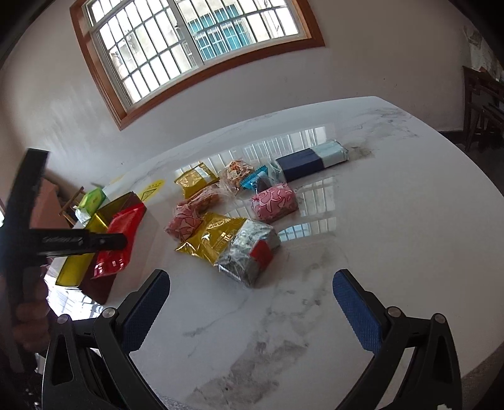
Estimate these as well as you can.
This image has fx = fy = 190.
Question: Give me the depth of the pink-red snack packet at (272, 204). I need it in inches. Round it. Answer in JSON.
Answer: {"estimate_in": 8}

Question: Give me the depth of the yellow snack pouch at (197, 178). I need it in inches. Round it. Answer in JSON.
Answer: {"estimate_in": 13}

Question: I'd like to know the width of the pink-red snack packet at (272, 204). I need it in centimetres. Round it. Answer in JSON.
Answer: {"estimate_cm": 5}

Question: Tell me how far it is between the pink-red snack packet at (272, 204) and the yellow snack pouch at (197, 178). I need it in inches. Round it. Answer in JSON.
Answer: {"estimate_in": 7}

